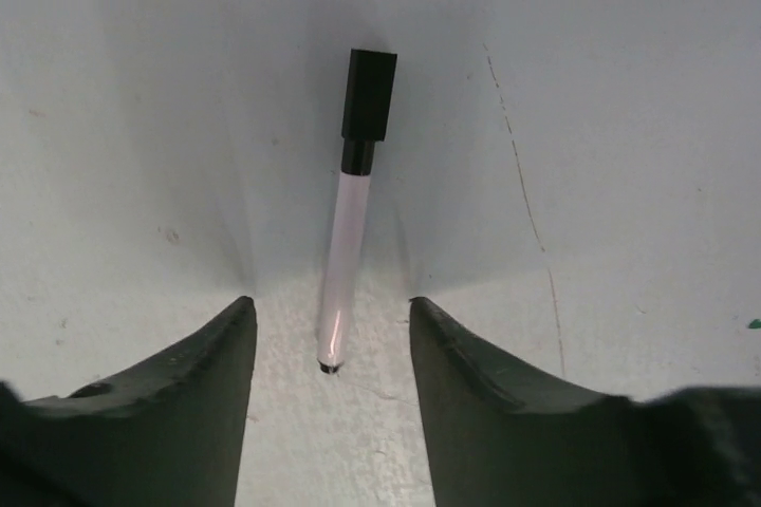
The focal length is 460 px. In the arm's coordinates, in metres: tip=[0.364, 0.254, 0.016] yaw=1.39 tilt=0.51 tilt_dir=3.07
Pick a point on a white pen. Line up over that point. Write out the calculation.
White pen: pixel (345, 254)
Going straight down, the gripper lands at: (334, 299)
Gap right in the image ≈ 0.004 m
Gap up in the image ≈ 0.017 m
Image right, in the arm's axes = (cos(yaw), sin(yaw)) = (cos(1.39), sin(1.39)) = (0.180, 0.984)
Image up, in the arm's axes = (-sin(yaw), cos(yaw)) = (-0.984, 0.180)
Move = gap right × image right + gap up × image up = 0.004 × (0.180, 0.984) + 0.017 × (-0.984, 0.180) = (-0.016, 0.007) m
New position = tip + move = (0.364, 0.254) + (-0.016, 0.007) = (0.348, 0.261) m
Distance to move = √((-0.016)² + 0.007²) = 0.017 m
Lined up already (within 0.02 m)? 0.017 < 0.02, so yes
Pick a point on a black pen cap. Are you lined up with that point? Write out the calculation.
Black pen cap: pixel (369, 95)
Going straight down, the gripper lands at: (334, 299)
Gap right in the image ≈ 0.011 m
Gap up in the image ≈ 0.066 m
Image right, in the arm's axes = (cos(yaw), sin(yaw)) = (cos(1.39), sin(1.39)) = (0.180, 0.984)
Image up, in the arm's axes = (-sin(yaw), cos(yaw)) = (-0.984, 0.180)
Move = gap right × image right + gap up × image up = 0.011 × (0.180, 0.984) + 0.066 × (-0.984, 0.180) = (-0.063, 0.023) m
New position = tip + move = (0.364, 0.254) + (-0.063, 0.023) = (0.301, 0.277) m
Distance to move = √((-0.063)² + 0.023²) = 0.067 m
Lined up (within 0.02 m)? 0.067 ≥ 0.02, so no
